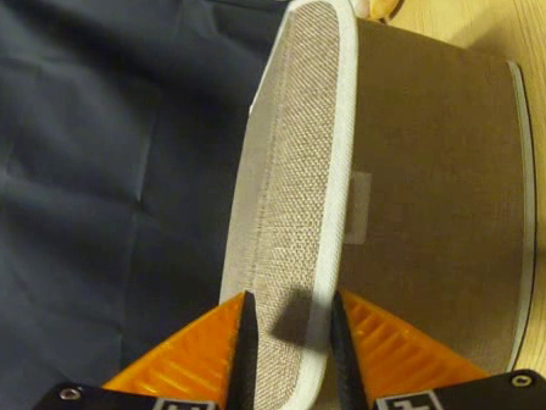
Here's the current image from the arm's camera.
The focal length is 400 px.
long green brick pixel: Not in this picture
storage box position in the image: (441, 200)
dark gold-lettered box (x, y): Not visible
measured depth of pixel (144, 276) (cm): 88.4
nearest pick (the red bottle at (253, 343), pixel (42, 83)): Red bottle not found
